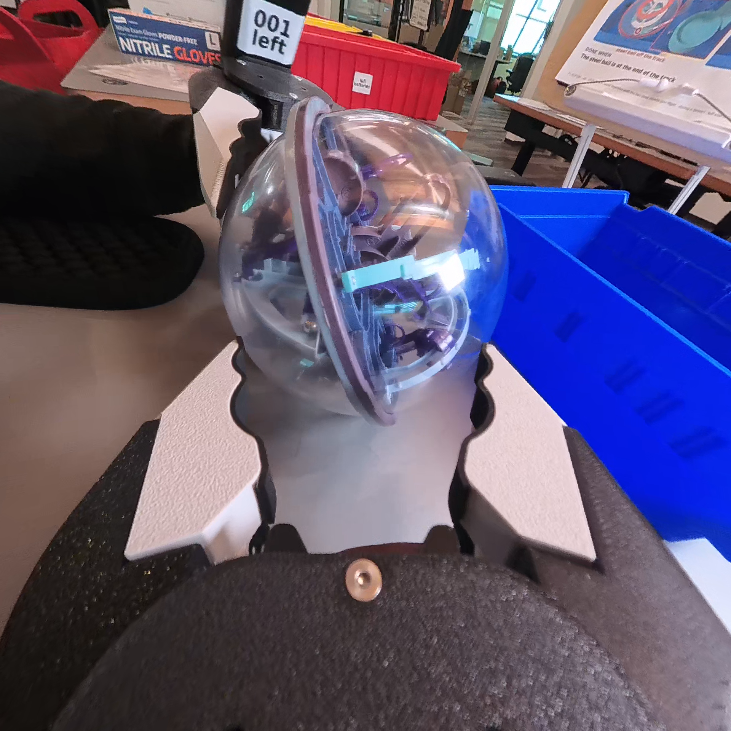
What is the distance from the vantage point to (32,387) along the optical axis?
19.1cm

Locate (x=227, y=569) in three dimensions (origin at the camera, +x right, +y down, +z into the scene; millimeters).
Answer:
(-23, 34, 51)

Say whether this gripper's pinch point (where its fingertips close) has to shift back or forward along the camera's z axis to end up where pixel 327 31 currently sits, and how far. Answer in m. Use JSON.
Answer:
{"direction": "forward", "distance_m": 0.578}

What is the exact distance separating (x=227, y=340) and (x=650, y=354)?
0.910ft

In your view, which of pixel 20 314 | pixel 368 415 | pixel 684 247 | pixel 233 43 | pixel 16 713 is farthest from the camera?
pixel 684 247

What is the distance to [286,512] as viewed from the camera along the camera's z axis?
168 millimetres

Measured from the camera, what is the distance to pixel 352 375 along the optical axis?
0.10 metres

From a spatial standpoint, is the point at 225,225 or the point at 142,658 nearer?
the point at 142,658

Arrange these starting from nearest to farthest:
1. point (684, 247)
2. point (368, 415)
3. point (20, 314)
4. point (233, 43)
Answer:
point (368, 415)
point (233, 43)
point (20, 314)
point (684, 247)

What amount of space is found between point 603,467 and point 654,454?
163 mm

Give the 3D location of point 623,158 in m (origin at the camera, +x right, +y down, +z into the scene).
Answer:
(1.144, -0.919, 1.360)

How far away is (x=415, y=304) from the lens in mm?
117

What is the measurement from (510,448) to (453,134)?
2.773ft

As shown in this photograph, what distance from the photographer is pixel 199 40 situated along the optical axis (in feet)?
2.24

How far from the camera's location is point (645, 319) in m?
0.17

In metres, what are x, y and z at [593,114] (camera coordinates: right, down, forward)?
(0.275, -0.302, 0.369)

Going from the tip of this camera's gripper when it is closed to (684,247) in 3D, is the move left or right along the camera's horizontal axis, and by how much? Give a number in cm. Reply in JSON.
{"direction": "right", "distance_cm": 31.2}

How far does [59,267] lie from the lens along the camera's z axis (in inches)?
9.30

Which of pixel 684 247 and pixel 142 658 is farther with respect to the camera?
pixel 684 247

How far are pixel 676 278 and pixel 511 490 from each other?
38.5cm

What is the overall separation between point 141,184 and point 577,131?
196.4 cm

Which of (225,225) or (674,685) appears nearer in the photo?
(674,685)

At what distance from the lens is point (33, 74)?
0.64 metres

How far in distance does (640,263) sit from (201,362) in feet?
1.46

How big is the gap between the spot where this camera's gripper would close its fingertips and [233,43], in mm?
219

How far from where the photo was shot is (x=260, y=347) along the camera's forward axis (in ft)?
0.42

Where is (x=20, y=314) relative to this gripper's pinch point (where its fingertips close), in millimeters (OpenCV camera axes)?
(-252, -23, 72)
